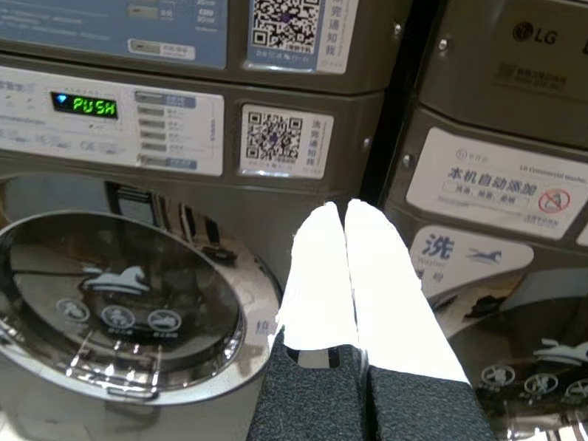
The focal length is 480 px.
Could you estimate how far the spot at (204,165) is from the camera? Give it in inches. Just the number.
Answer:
22.3
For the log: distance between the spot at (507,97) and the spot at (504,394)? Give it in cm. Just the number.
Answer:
56.2
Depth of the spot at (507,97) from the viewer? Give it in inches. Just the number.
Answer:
18.5
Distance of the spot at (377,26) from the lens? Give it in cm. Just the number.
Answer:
46.7
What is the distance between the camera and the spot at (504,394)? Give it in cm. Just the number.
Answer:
81.0
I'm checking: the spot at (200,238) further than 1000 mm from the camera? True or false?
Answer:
False
